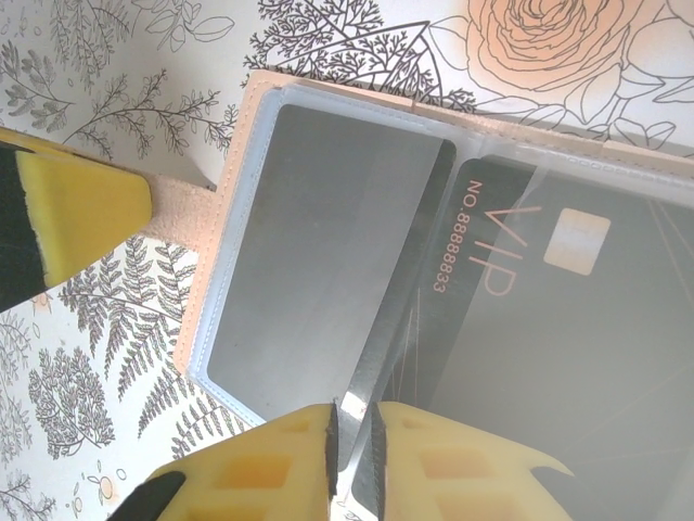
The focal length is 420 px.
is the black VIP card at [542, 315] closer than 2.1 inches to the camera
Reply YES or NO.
NO

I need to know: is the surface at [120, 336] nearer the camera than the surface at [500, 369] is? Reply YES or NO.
NO

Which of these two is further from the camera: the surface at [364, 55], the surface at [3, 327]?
the surface at [3, 327]

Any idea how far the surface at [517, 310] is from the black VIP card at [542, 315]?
0.2 inches

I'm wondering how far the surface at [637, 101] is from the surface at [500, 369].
2.4 inches

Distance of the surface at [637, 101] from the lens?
3.3 inches

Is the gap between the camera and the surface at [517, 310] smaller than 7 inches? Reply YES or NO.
YES

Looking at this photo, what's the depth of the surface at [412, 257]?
3.9 inches

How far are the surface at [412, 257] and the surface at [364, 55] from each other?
2.3 inches

